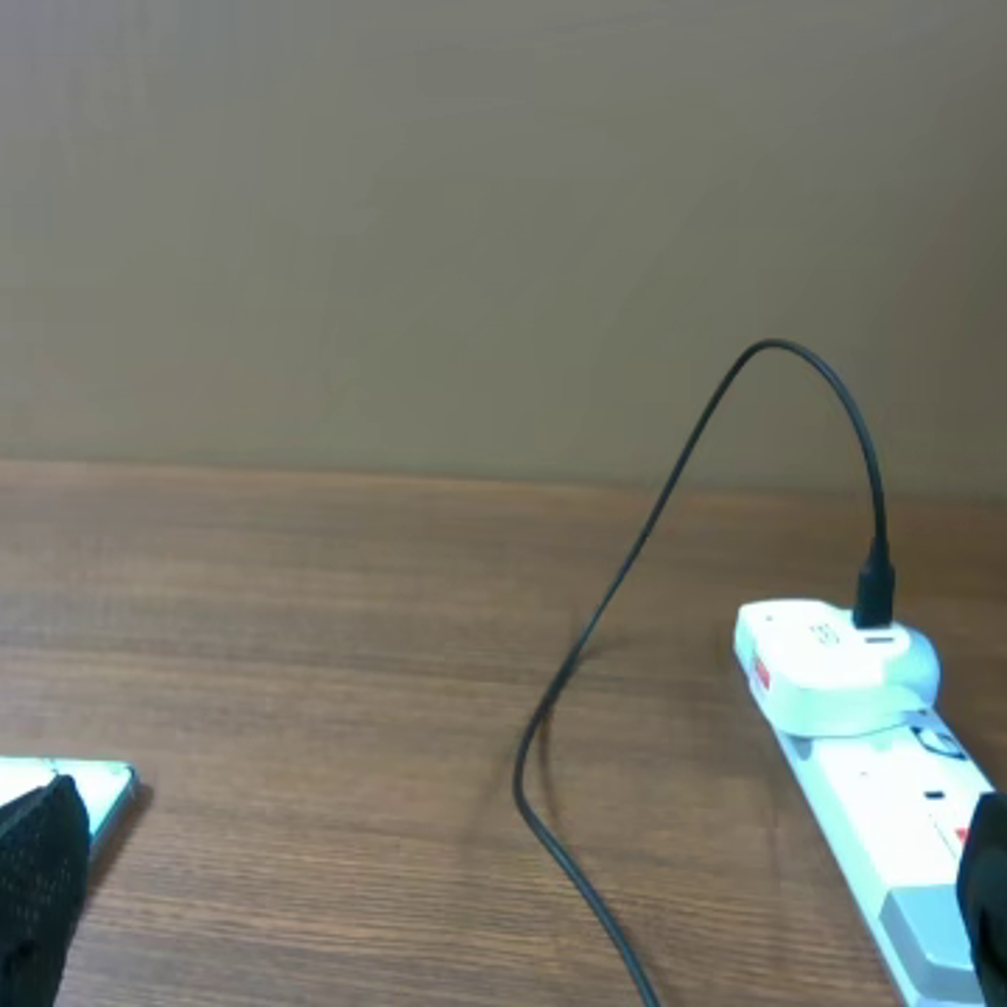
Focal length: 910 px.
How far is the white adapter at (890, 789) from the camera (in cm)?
36.5
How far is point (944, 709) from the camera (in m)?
0.418
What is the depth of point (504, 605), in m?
0.495
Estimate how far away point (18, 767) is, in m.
0.361
